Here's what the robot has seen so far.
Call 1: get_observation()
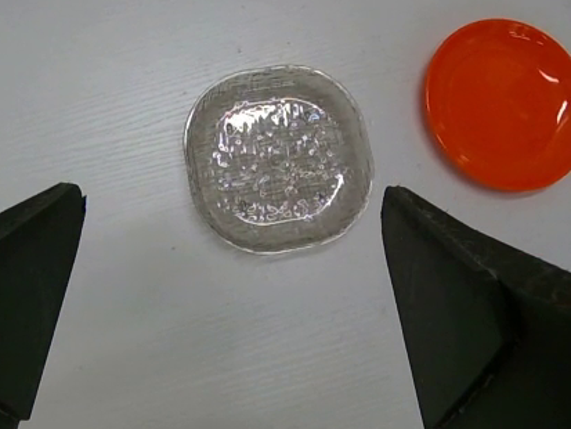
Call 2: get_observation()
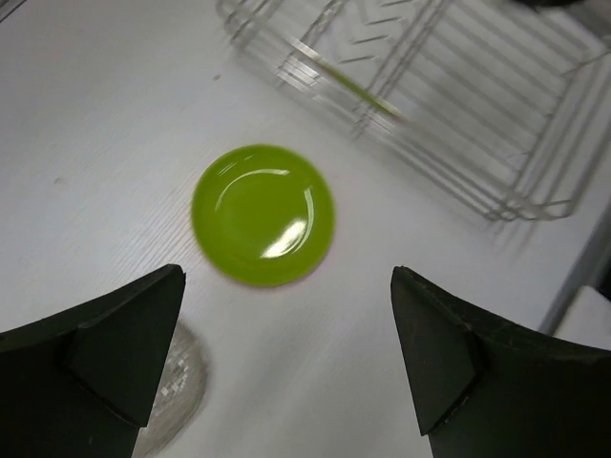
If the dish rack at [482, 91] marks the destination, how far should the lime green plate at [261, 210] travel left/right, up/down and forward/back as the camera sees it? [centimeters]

27.6 cm right, 15.8 cm up, 6.8 cm forward.

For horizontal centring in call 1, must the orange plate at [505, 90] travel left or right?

Left.

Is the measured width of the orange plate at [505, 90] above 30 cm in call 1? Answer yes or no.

No.

